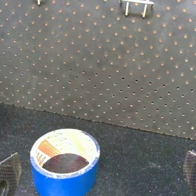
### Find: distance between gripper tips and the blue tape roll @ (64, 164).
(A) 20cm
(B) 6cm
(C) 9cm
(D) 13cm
(A)

